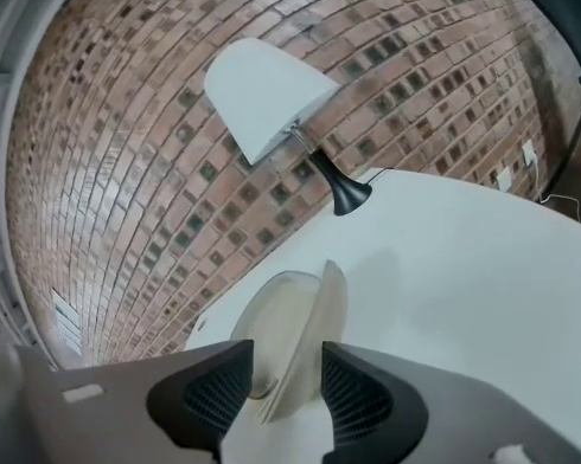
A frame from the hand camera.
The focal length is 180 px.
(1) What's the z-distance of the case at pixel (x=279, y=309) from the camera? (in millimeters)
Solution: Depth: 207 mm.
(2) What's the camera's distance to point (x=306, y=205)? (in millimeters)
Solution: The camera is 484 mm from point (x=306, y=205).
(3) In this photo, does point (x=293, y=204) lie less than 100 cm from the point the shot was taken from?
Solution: yes
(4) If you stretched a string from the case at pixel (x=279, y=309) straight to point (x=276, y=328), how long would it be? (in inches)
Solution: 0.9 in
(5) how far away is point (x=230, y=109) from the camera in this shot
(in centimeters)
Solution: 27.2 cm or so.
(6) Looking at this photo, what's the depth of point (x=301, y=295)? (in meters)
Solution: Estimated at 0.210 m.
